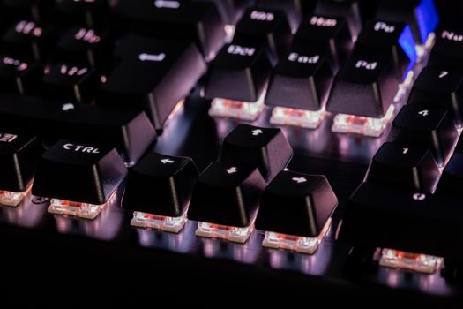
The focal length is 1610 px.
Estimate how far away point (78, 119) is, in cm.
44.9
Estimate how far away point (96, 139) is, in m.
0.445
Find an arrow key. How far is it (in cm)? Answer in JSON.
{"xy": [296, 211], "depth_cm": 40.0}
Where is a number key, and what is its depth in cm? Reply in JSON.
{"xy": [426, 130], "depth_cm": 41.9}
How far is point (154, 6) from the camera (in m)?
0.499
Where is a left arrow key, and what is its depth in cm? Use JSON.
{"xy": [166, 192], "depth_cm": 41.2}
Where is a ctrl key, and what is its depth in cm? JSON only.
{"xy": [78, 178], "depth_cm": 42.1}
